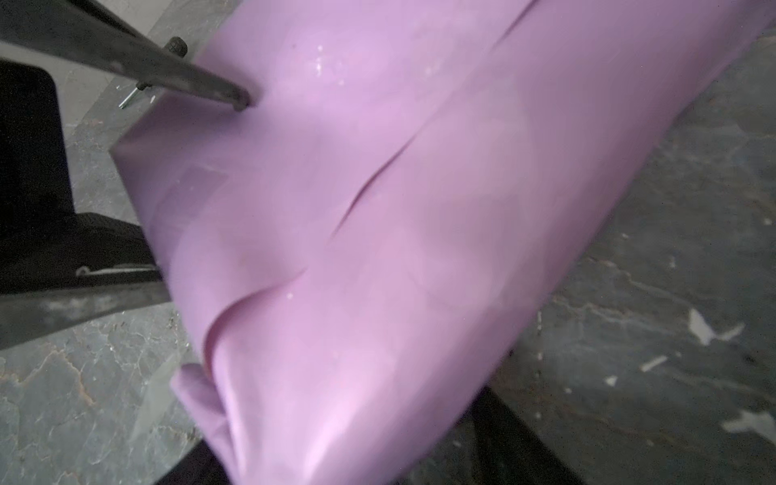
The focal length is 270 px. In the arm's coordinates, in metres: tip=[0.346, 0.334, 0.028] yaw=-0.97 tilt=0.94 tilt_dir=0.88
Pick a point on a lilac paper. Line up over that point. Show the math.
Lilac paper: at (367, 224)
Going straight down, the gripper lands at: (385, 395)
Offset right in the picture ≈ 0.021 m, after correcting for the viewing angle (in raw pixels, the point is left of the landing spot)
Offset up in the picture ≈ 0.032 m
Picture right, in the arm's axes = (cos(yaw), sin(yaw)) = (cos(-0.97), sin(-0.97)) = (0.565, -0.825)
Picture up, in the arm's axes = (-sin(yaw), cos(yaw)) = (0.825, 0.565)
Move = offset right · picture right + offset up · picture up = 0.021 · (0.565, -0.825) + 0.032 · (0.825, 0.565) = (0.038, 0.001) m
Goal = tip + move = (0.346, 0.334) + (0.038, 0.001) = (0.384, 0.335) m
Distance to move = √(0.038² + 0.001²) = 0.038 m
Already lined up (within 0.02 m)? 0.038 ≥ 0.02, so no
